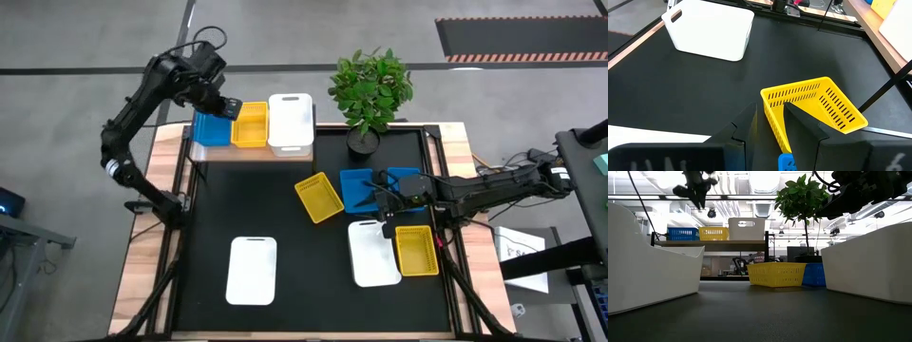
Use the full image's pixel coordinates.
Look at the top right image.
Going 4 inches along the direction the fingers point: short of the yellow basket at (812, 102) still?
Yep.
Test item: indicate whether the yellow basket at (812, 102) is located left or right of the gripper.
Right.
